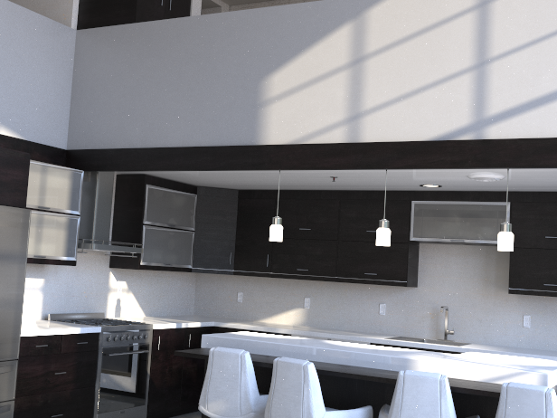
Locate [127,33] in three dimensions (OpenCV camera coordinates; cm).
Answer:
(-131, -152, 690)

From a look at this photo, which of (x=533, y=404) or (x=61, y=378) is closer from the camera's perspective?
(x=533, y=404)

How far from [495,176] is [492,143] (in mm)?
987

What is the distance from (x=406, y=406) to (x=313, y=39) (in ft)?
9.68

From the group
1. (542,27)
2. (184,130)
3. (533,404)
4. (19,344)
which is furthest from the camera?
(184,130)

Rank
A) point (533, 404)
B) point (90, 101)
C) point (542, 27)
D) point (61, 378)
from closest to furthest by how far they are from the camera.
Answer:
point (533, 404) → point (542, 27) → point (61, 378) → point (90, 101)

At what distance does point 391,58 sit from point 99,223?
298 cm

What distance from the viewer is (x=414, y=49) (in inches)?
225

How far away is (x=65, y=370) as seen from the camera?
20.3 ft

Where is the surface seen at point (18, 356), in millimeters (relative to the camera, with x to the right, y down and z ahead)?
(-1878, 1062, 5711)

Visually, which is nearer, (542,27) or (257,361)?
(257,361)

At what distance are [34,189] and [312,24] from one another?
2.53m

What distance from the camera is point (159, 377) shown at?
288 inches

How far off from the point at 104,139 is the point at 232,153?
1.33 meters

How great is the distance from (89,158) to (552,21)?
3865mm

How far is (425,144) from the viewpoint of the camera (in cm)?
559

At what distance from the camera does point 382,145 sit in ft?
18.8

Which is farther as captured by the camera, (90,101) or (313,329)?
(313,329)

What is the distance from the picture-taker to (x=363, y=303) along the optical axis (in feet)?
26.8

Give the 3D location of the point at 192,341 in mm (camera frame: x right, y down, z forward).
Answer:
(-844, 1293, 7806)

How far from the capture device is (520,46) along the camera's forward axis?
539 cm

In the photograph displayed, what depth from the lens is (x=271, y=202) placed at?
837 centimetres

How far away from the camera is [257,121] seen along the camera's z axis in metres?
6.24
